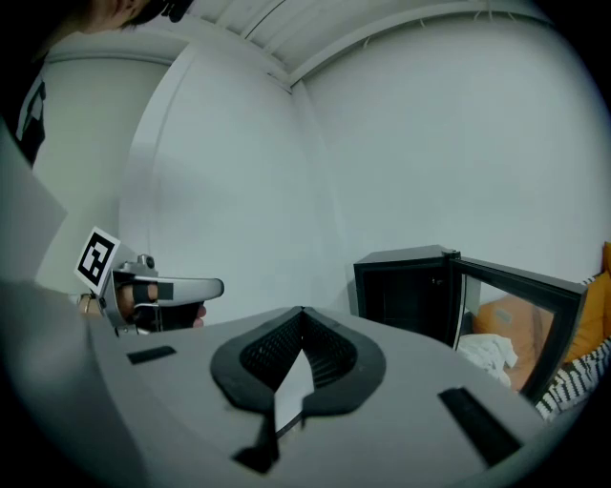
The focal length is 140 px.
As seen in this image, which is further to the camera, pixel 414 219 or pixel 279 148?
pixel 279 148

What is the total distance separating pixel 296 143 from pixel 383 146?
62.2 centimetres

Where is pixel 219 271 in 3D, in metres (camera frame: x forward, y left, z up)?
(0.487, 0.319, -0.119)

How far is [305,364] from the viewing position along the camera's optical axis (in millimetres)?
718

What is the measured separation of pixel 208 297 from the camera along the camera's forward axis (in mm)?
139

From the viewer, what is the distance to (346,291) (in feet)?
2.954

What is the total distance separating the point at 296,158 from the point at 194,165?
693mm

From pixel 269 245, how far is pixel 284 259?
0.113 m

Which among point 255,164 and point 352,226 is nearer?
point 255,164

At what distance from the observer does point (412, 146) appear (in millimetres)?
625

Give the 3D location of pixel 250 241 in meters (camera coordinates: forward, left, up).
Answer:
(0.611, 0.237, -0.010)

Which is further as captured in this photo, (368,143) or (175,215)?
(368,143)

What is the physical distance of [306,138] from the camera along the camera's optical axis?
1.022m

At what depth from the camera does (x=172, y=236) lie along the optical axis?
14.90 inches

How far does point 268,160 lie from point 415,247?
955 millimetres

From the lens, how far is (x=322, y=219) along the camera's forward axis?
98.5 centimetres

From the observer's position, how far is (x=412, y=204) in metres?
0.674

